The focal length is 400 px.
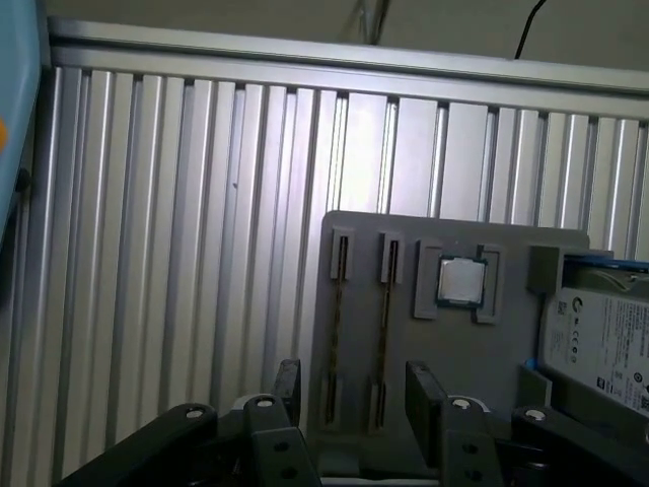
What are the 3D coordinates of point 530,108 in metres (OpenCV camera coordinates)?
(0.160, -0.109, 0.309)

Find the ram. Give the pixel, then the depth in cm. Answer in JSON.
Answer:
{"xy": [384, 329], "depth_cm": 30.2}

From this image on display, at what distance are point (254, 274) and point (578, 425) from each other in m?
0.243

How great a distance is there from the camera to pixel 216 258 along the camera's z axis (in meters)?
0.310

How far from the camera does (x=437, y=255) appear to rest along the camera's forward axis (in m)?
0.295

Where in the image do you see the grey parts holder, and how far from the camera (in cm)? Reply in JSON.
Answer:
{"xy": [445, 355], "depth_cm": 30.6}

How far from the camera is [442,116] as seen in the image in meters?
0.311

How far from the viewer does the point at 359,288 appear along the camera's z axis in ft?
0.994

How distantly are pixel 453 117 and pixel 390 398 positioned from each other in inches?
8.69

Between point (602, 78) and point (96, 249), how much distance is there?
1.359 ft

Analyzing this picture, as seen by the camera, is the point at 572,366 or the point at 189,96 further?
the point at 189,96

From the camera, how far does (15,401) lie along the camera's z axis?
0.313 m

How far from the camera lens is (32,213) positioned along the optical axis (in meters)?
0.308

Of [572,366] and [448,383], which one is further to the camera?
[448,383]

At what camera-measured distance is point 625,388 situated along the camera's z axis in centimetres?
21.8

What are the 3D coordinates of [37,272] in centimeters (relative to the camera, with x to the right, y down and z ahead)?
(-22.5, 1.9, 30.9)

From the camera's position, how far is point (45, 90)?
305 mm

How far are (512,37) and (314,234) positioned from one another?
22.1 centimetres
